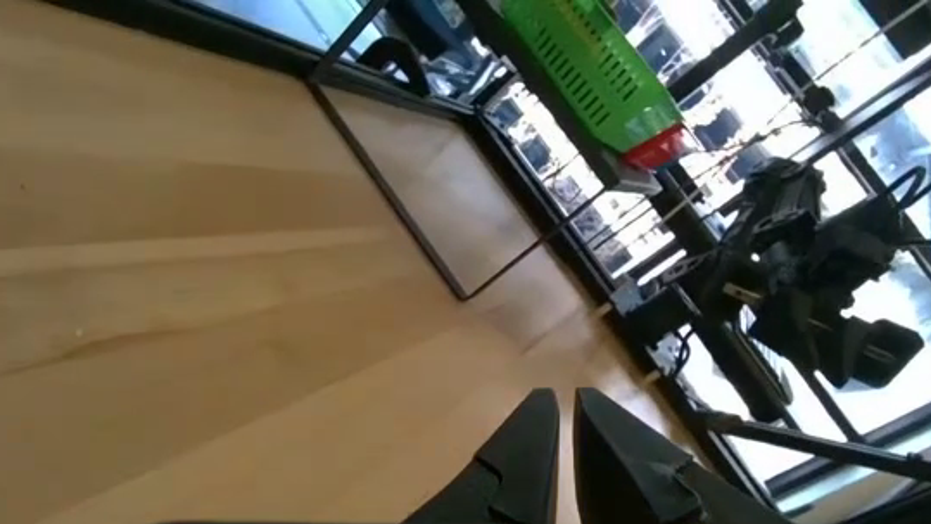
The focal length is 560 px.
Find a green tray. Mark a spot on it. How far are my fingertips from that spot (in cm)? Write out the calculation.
Where the fingertips would meet: pixel (561, 414), depth ≈ 11.0 cm
Green tray: pixel (605, 80), depth ≈ 38.5 cm
Forward = object depth − fingertip depth = 38.5 − 11.0 = 27.5 cm
Right of the fingertips ≈ 5.6 cm
Down from the fingertips ≈ -18.2 cm
Straight-line distance = √(forward² + right² + down²) = √(27.5² + 5.6² + (-18.2)²) = 33.4 cm
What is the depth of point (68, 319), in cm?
19.7
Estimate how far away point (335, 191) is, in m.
0.393
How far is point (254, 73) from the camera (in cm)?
40.0
